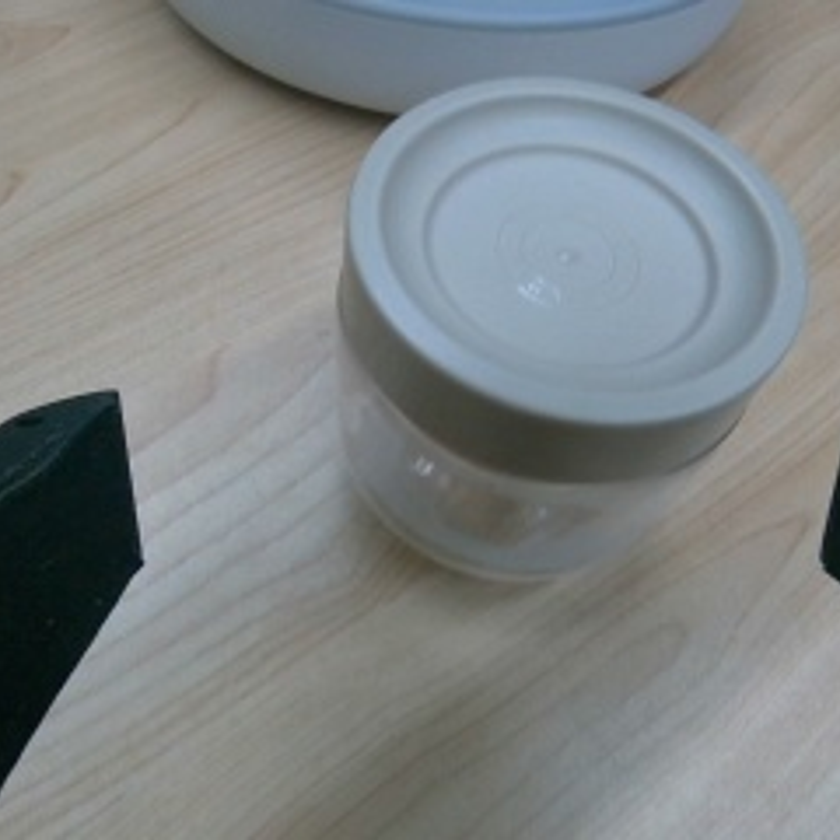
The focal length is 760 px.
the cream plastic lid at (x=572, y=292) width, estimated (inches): 3
